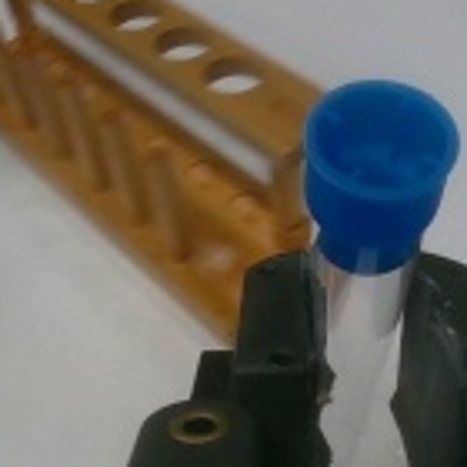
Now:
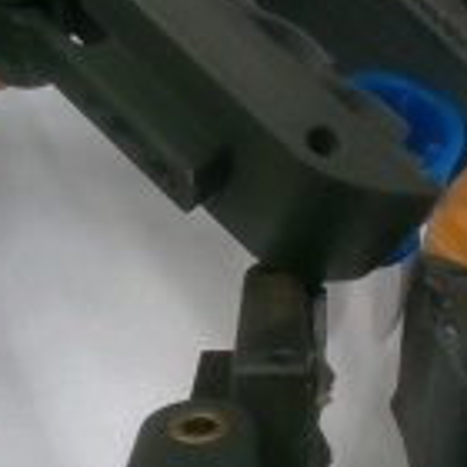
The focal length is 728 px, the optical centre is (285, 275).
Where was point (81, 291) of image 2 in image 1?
out of view
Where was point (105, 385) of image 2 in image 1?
out of view
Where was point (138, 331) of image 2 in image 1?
out of view
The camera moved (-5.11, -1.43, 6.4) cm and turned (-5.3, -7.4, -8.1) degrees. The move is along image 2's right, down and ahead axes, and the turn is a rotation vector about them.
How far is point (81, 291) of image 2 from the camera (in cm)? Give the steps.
In image 1: out of view, so can't triangulate
Depth: about 24.8 cm
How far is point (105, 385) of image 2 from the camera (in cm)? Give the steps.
In image 1: out of view, so can't triangulate
Depth: about 22.8 cm
